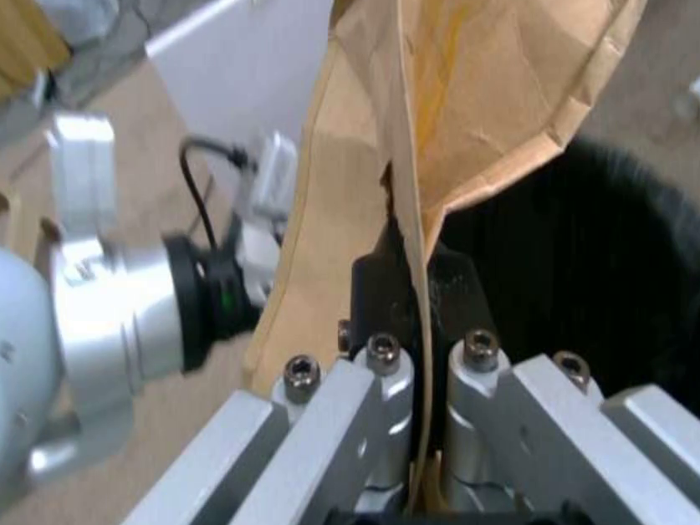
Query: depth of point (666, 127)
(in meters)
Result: 0.825
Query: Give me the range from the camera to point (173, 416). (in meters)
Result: 0.870
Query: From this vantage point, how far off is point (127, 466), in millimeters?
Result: 898
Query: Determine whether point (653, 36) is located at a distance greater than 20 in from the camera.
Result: yes
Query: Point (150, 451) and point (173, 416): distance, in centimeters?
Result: 9.2
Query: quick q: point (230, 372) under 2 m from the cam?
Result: yes
